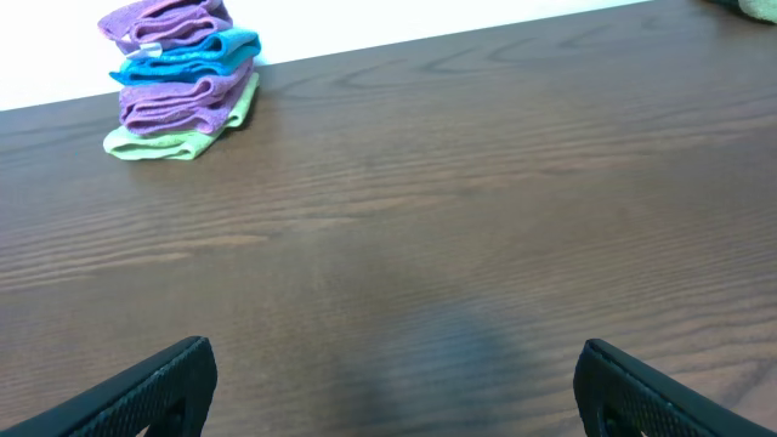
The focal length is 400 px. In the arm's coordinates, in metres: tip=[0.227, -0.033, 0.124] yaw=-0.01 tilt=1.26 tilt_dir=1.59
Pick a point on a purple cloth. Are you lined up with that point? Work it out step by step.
Purple cloth: pixel (165, 107)
Where the gripper would land if lowered straight down: below the image
Gap right in the image ~ -0.235 m
Gap up in the image ~ 0.312 m
Image right, in the arm's axes = (cos(yaw), sin(yaw)) = (cos(-0.01), sin(-0.01)) = (1.000, -0.010)
Image up, in the arm's axes = (-sin(yaw), cos(yaw)) = (0.010, 1.000)
Move = gap right * image right + gap up * image up = -0.235 * (1.000, -0.010) + 0.312 * (0.010, 1.000) = (-0.232, 0.314) m
New position = tip + move = (0.227, -0.033) + (-0.232, 0.314) = (-0.005, 0.281) m
Distance to move = sqrt((-0.232)**2 + 0.314**2) = 0.390 m
Lined up (within 0.02 m)? 0.390 >= 0.02, so no
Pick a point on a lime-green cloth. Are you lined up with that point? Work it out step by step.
Lime-green cloth: pixel (174, 145)
Where the gripper would land if lowered straight down: below the image
Gap right in the image ~ -0.234 m
Gap up in the image ~ 0.295 m
Image right, in the arm's axes = (cos(yaw), sin(yaw)) = (cos(-0.01), sin(-0.01)) = (1.000, -0.010)
Image up, in the arm's axes = (-sin(yaw), cos(yaw)) = (0.010, 1.000)
Move = gap right * image right + gap up * image up = -0.234 * (1.000, -0.010) + 0.295 * (0.010, 1.000) = (-0.231, 0.297) m
New position = tip + move = (0.227, -0.033) + (-0.231, 0.297) = (-0.004, 0.264) m
Distance to move = sqrt((-0.231)**2 + 0.297**2) = 0.376 m
Lined up (within 0.02 m)? 0.376 >= 0.02, so no
